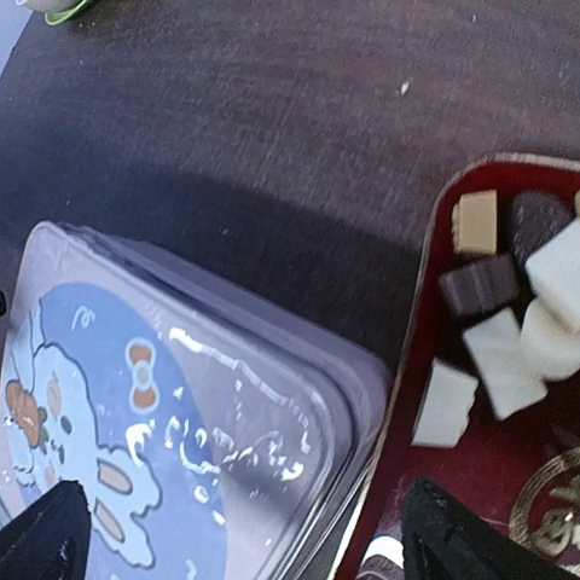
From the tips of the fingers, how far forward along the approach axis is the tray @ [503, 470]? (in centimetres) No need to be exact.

About 2 cm.

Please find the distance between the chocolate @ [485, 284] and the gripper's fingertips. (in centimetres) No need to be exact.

The fingertips are 10 cm from the chocolate @ [485, 284].

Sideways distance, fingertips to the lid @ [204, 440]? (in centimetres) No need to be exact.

Should be 1 cm left.

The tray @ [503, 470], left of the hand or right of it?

Pretty sure it's right.

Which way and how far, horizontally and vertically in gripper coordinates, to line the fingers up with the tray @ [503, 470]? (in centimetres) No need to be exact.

The in-plane displacement from the gripper axis to the tray @ [503, 470] amounts to 10 cm right and 2 cm down.

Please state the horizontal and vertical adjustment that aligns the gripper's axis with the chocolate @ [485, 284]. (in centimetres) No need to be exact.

The in-plane displacement from the gripper axis to the chocolate @ [485, 284] amounts to 8 cm right and 4 cm up.

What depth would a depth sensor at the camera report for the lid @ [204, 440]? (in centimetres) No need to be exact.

That's 12 cm.

